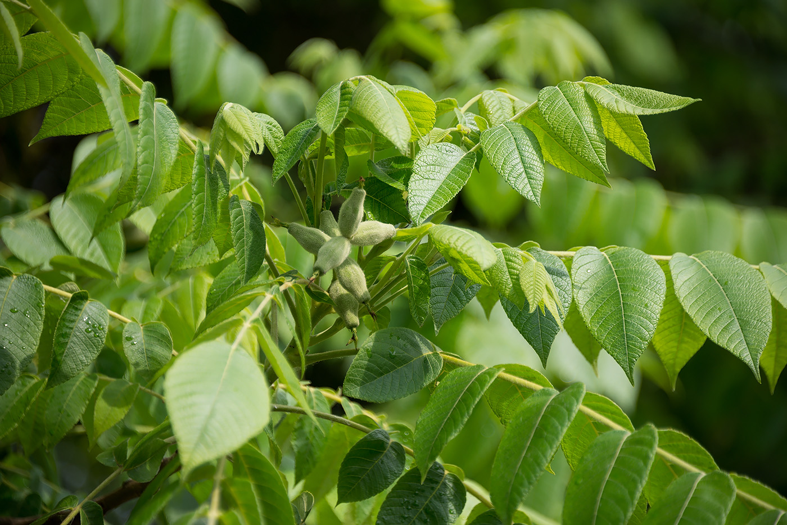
Jaw opening for the green leaf at (x=619, y=300)? I need it in mm. Number only.
=> 59
What's the physical length of the green leaf at (x=619, y=300)? I need it in mm. Number only.
=> 92
What's the range from the camera to the green leaf at (x=619, y=300)? I need it in mm. Number only.
=> 492
How long is the fuzzy green nut at (x=344, y=304) physically? I need it in mm. Number only.
=> 33
What's the distance to the fuzzy green nut at (x=344, y=304) from the camera position? I need it in mm. Number only.
=> 479
